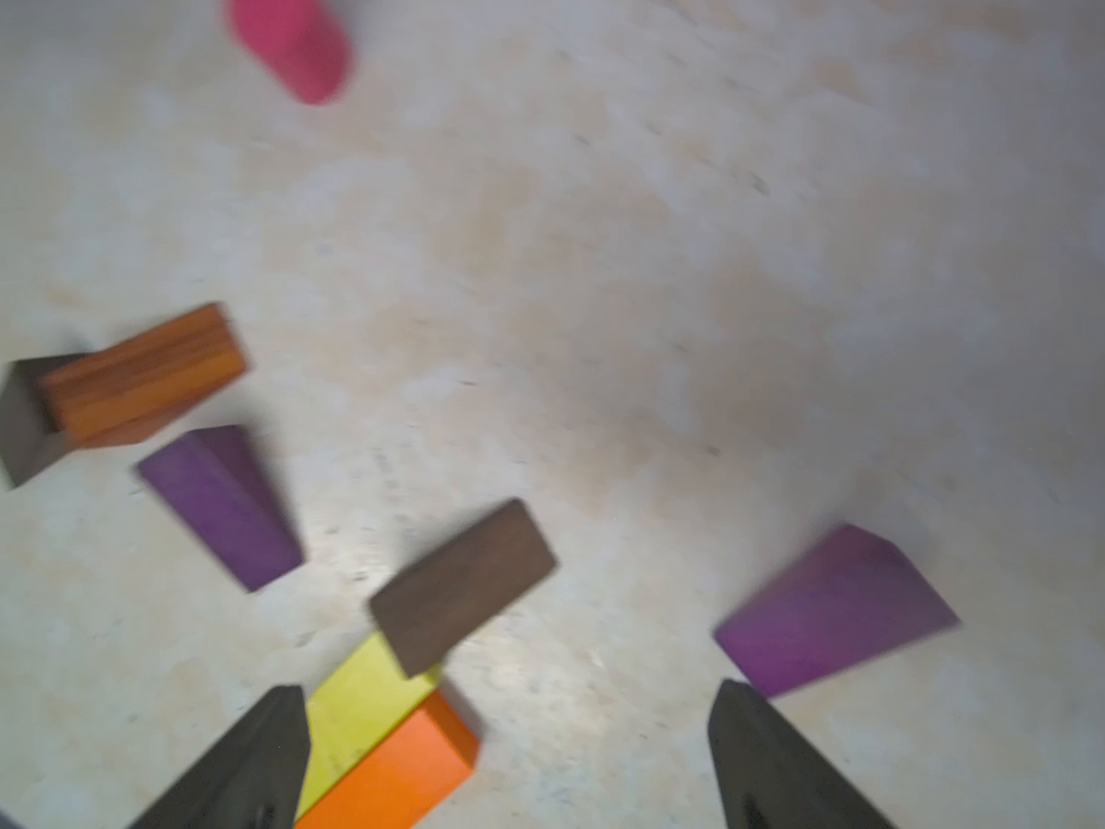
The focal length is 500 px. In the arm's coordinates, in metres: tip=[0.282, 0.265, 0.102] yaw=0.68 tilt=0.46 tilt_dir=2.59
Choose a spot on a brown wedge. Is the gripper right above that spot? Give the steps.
Brown wedge: pixel (463, 586)
Spot straight below the gripper: (556, 554)
Offset right in the image ≈ -0.031 m
Offset up in the image ≈ -0.008 m
Image right, in the arm's axes = (cos(yaw), sin(yaw)) = (cos(0.68), sin(0.68)) = (0.778, 0.629)
Image up, in the arm's axes = (-sin(yaw), cos(yaw)) = (-0.629, 0.778)
Move = offset right × image right + offset up × image up = -0.031 × (0.778, 0.629) + (-0.008) × (-0.629, 0.778) = (-0.019, -0.026) m
Goal = tip + move = (0.282, 0.265) + (-0.019, -0.026) = (0.263, 0.239) m
Distance to move = √((-0.019)² + (-0.026)²) = 0.032 m
Lined up (within 0.02 m)? 0.032 ≥ 0.02, so no
